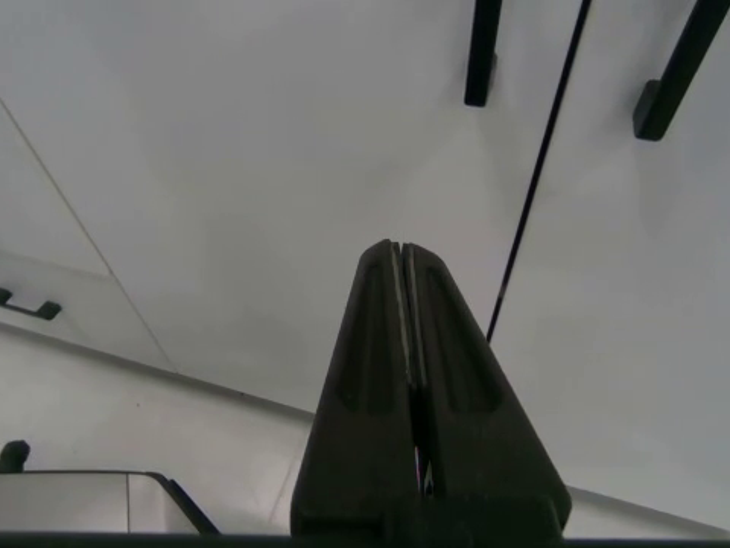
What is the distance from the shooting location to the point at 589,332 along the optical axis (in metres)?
0.392

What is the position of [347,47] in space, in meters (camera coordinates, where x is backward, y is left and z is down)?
(-0.258, 0.009, -0.116)

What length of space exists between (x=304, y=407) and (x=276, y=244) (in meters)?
0.337

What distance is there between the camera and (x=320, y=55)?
265 mm

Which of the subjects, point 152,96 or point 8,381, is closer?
point 152,96

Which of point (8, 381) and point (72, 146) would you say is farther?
point (8, 381)

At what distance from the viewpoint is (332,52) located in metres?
0.262

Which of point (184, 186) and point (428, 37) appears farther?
point (184, 186)

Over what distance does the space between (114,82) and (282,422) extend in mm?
564

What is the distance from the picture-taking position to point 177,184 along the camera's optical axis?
0.382 metres

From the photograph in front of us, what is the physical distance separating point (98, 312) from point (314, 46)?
1.658ft

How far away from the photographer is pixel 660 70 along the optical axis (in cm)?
22.6

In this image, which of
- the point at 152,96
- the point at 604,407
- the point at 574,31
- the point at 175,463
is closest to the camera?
the point at 574,31

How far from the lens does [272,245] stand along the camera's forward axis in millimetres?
410

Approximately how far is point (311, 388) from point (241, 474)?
0.205 m

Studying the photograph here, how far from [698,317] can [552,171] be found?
16.4 cm

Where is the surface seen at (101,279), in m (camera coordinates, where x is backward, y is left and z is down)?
(-0.546, 0.289, 0.006)

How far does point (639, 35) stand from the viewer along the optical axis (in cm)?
21.7

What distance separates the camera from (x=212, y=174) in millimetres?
362

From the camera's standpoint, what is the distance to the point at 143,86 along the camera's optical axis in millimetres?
313

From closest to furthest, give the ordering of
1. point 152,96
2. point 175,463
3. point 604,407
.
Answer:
point 152,96, point 604,407, point 175,463

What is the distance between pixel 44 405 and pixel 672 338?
0.863 metres

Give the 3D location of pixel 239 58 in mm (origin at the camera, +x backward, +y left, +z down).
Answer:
(-279, 70, -120)
